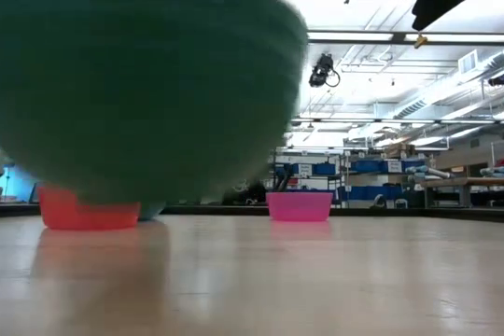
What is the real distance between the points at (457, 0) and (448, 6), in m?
0.009
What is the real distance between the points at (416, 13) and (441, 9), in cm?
4.9
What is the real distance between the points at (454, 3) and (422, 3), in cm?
5.5
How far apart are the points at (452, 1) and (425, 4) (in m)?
0.05
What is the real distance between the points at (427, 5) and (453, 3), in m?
0.05
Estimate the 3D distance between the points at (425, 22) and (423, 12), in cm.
4.0
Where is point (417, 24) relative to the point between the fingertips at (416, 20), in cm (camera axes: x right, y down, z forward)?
1.0, -0.2, 1.5
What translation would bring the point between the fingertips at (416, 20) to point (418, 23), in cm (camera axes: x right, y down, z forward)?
1.0, -0.3, 1.4
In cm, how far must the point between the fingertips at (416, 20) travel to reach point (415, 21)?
1.8
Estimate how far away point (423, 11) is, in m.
0.30
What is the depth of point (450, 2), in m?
0.32
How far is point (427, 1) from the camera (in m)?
0.29
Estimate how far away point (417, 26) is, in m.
0.34
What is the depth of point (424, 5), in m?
0.30
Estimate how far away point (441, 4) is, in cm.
32.5
